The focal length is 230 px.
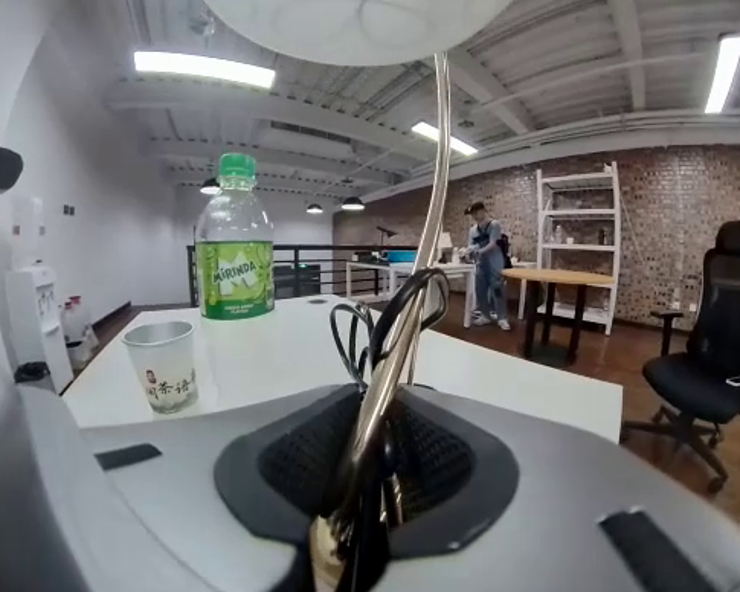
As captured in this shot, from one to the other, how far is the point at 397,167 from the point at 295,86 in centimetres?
304.2

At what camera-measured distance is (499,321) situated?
2753mm

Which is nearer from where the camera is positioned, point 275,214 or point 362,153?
point 362,153

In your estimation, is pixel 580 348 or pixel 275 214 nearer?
pixel 580 348

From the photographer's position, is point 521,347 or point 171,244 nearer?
point 521,347

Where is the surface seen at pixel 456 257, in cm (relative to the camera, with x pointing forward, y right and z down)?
(252.2, 99.9, -43.3)

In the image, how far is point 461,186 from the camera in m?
4.21

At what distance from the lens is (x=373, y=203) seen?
648.4 centimetres

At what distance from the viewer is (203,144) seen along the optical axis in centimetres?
335.9

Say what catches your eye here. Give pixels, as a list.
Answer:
- gold stem [395,360]

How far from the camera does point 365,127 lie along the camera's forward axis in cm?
315.8

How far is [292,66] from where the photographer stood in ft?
5.93

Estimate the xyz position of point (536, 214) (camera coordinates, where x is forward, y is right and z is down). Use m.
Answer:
(3.140, 2.737, -1.277)

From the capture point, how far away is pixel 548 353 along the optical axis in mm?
1918

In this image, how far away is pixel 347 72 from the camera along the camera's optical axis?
198.0 centimetres

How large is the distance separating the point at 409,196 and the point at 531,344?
4633 mm

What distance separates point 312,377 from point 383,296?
13.319 feet

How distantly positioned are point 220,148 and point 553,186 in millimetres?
5961
